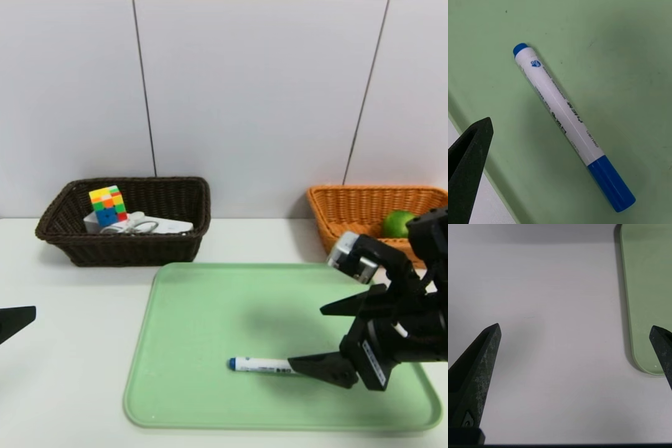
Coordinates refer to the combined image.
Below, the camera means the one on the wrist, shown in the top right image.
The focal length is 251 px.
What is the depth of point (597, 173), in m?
0.173
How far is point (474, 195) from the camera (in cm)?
9.7
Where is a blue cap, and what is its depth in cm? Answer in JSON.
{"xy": [611, 183], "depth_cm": 17.0}
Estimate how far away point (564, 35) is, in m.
0.202
